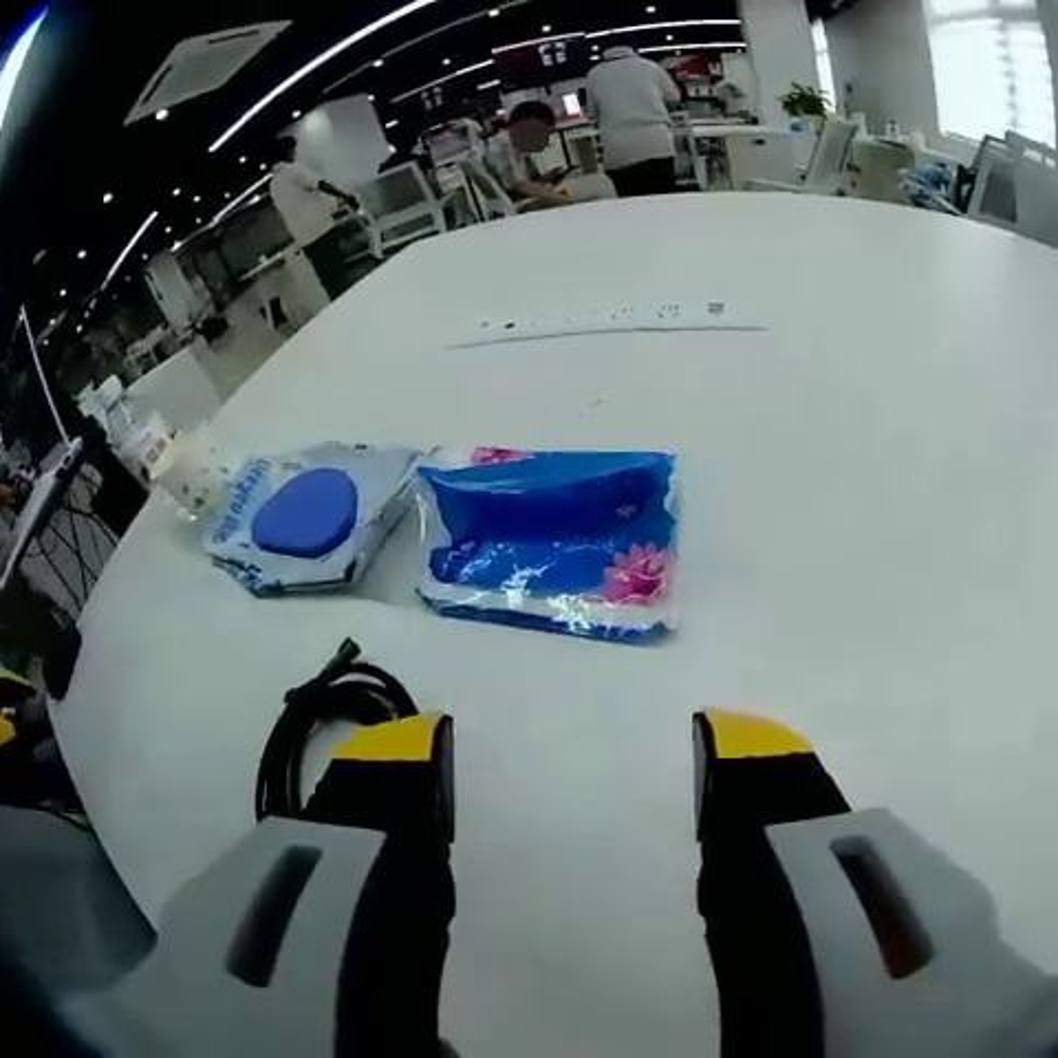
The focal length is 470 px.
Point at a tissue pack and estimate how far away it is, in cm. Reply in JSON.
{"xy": [558, 538], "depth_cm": 22.0}
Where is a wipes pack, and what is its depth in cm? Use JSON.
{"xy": [309, 514], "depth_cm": 28.5}
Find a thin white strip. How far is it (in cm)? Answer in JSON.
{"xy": [607, 327], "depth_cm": 37.2}
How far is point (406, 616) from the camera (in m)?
0.23
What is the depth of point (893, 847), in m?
0.05
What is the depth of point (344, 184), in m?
2.36
